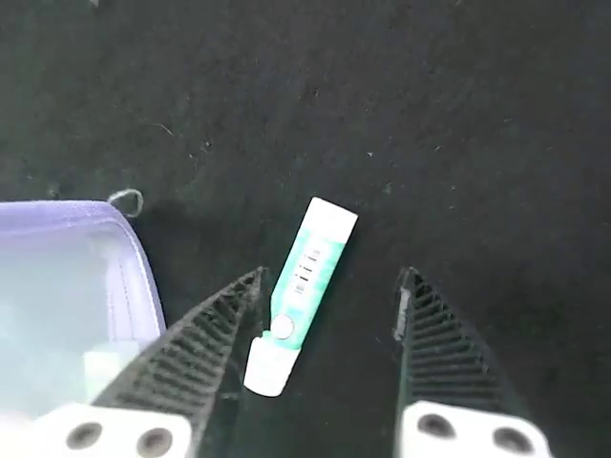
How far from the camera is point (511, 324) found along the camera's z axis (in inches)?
7.14

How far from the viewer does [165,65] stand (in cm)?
19.3

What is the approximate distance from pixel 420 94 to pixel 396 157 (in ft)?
0.092

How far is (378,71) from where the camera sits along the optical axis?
18.4 cm

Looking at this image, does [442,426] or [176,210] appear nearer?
[442,426]

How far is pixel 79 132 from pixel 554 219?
0.209 m

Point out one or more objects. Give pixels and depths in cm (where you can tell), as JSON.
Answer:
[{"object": "translucent purple zip pouch", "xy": [57, 285]}, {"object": "white-and-green cylindrical stick", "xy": [301, 285], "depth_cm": 18.0}]

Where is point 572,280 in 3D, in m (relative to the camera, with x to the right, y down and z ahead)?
(0.111, 0.022, 0.178)

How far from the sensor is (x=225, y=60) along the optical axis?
19.1 centimetres

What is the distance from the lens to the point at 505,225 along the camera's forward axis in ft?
0.591

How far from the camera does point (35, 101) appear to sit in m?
0.200

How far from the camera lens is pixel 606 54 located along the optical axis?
17.3cm

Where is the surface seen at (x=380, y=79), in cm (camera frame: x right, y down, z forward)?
(3.4, -6.2, 18.4)

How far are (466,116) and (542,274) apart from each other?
72 millimetres

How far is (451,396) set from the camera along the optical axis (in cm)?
8.5

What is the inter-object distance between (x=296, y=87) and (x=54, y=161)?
116mm
